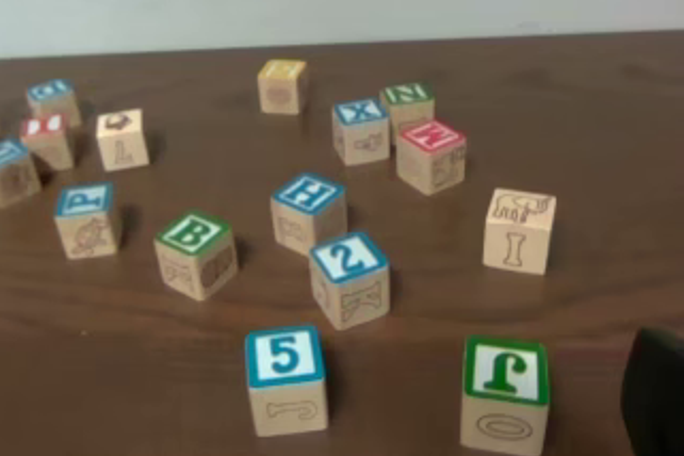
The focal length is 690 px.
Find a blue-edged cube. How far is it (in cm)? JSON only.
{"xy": [312, 199], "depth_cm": 36.2}
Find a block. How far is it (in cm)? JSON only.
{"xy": [506, 386], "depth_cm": 25.3}
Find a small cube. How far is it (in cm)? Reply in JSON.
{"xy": [518, 218], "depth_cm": 33.3}
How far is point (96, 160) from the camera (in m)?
0.484
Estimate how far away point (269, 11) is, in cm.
61.1
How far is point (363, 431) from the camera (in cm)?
27.8
